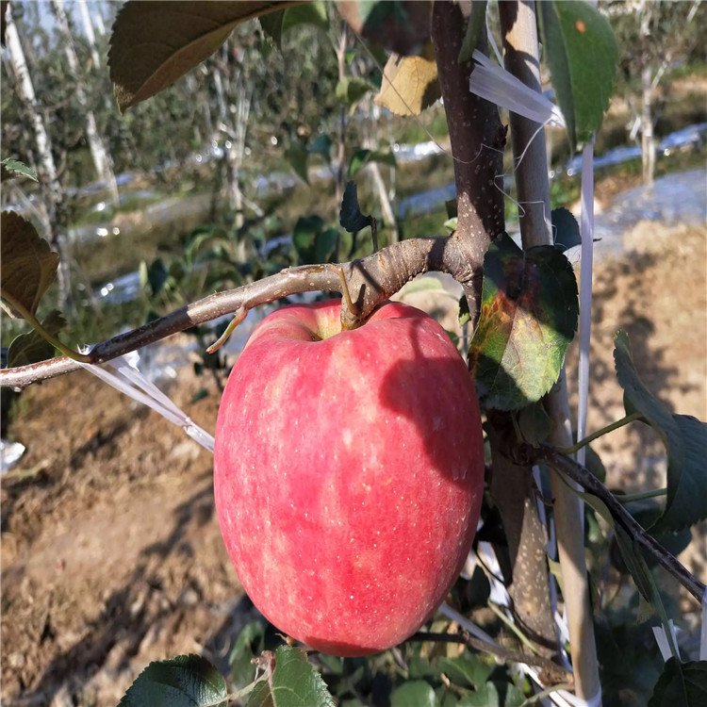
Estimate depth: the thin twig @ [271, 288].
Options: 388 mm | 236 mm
236 mm
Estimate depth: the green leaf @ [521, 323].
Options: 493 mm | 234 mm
234 mm
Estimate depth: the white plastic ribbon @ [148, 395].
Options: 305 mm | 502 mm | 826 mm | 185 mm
305 mm
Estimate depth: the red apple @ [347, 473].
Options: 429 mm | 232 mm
232 mm
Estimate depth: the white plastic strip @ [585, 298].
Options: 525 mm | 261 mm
261 mm
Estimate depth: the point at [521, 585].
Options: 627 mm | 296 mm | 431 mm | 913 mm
296 mm
